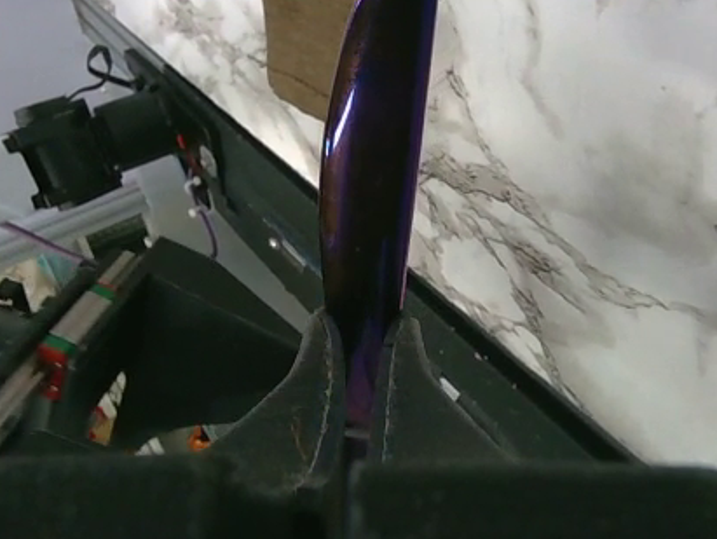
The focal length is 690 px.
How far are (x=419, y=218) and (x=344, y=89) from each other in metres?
0.228

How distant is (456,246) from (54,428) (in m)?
0.191

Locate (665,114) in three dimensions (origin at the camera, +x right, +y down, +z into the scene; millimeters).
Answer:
(88, -44, 189)

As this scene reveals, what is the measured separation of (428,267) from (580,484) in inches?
12.73

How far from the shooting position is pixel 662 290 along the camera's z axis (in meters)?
0.221

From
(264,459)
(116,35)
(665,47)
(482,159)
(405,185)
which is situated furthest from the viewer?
(116,35)

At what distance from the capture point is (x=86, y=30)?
0.832 metres

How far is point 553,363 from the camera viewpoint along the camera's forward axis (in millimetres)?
295

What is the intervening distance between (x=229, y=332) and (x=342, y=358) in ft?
0.338

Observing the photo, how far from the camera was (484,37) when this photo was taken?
23.9 cm

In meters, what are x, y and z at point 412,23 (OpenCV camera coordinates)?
(0.008, -0.038, 0.105)

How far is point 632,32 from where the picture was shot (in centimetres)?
18.6

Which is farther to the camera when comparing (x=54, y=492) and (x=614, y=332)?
(x=614, y=332)

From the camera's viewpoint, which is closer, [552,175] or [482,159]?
[552,175]

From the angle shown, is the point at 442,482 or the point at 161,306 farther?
the point at 161,306

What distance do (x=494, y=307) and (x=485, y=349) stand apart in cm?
3.7

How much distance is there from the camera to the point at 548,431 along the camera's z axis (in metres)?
0.327

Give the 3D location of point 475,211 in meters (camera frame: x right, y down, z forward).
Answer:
(0.051, -0.025, 0.294)

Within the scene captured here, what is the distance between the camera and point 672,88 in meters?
0.183

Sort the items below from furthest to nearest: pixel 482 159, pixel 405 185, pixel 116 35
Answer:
pixel 116 35, pixel 482 159, pixel 405 185

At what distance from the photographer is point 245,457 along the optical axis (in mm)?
78

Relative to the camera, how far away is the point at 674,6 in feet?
0.561
